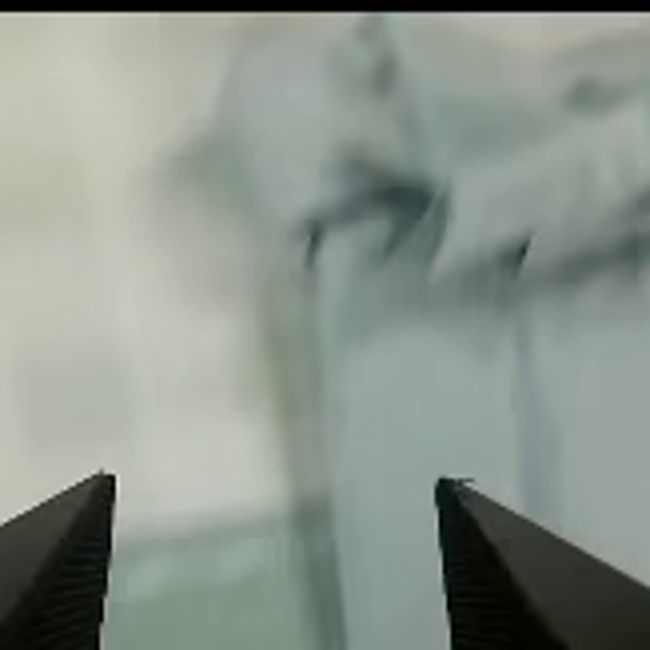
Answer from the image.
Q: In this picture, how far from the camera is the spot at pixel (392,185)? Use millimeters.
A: Estimated at 365 millimeters.
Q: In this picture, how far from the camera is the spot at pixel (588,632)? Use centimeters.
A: The spot at pixel (588,632) sits about 8.1 centimeters away.
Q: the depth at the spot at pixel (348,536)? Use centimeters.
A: I'd say 36.1 centimeters.
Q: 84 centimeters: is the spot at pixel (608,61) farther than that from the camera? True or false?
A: False
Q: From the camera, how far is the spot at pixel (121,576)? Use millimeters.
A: Roughly 332 millimeters.
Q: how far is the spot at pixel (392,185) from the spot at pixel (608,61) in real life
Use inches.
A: roughly 4.3 inches
